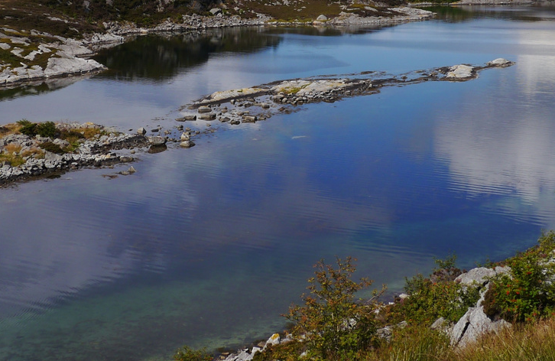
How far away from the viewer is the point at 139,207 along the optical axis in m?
44.2

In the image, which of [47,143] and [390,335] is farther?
[47,143]

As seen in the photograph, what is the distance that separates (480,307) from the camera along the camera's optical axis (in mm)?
22094

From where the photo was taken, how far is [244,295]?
32894mm

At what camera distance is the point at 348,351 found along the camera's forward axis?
1924 cm

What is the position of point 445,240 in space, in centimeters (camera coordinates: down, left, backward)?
(339, -975, -3818)

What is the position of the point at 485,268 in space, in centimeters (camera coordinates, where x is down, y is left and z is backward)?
(406, -975, -3102)

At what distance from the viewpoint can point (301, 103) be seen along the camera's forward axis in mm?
74662

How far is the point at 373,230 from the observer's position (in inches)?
1566

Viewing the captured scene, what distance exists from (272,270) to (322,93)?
4627 cm

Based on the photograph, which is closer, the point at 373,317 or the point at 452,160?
the point at 373,317

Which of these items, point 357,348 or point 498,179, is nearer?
point 357,348

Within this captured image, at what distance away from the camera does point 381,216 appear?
4189 centimetres

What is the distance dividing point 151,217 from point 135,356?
1547cm

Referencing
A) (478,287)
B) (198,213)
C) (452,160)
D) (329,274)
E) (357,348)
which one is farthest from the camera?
(452,160)

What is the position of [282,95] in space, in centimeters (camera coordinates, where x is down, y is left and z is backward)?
(-1049, -57, -7756)

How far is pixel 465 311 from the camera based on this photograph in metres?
23.7

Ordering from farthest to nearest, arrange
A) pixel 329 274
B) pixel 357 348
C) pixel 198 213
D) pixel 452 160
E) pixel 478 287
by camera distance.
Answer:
pixel 452 160 → pixel 198 213 → pixel 329 274 → pixel 478 287 → pixel 357 348

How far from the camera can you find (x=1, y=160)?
51.8 meters

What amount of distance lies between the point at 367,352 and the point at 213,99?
65.5 m

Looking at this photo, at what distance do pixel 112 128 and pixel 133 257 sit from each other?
27616 millimetres

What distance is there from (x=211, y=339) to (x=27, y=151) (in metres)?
31.2

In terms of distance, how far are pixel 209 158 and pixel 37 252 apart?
775 inches
